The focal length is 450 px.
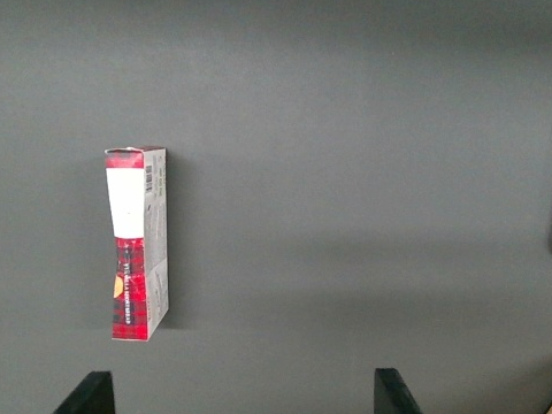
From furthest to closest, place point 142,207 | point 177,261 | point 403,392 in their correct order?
1. point 177,261
2. point 142,207
3. point 403,392

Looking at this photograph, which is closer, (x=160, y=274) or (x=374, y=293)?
(x=160, y=274)

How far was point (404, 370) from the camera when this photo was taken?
59.6cm

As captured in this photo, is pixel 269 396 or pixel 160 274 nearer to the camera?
pixel 160 274

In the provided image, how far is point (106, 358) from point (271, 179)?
31.8cm

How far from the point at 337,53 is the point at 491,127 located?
19.9cm

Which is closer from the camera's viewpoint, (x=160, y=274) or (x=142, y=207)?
(x=142, y=207)

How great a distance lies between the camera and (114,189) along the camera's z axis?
1.423 ft

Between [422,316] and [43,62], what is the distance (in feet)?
1.78

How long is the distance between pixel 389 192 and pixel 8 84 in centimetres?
45.4

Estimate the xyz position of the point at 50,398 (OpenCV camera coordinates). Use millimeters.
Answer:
(-309, 262, 591)

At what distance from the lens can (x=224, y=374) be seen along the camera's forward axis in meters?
0.56

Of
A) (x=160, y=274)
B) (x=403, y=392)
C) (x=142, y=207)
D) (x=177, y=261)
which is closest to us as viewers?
(x=403, y=392)

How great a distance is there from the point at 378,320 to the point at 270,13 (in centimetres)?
38.5

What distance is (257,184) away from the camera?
531 mm

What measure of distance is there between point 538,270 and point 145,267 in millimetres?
472

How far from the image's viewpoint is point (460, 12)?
504mm

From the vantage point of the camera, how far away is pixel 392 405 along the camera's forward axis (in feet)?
0.37

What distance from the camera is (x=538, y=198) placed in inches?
21.14

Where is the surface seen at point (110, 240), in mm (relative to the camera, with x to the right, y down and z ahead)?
(-203, 42, 546)

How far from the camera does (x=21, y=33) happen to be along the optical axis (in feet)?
1.64

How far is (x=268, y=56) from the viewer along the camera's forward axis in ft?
1.67

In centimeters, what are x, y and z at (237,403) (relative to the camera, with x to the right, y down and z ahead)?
(-5.1, 25.8, 57.1)
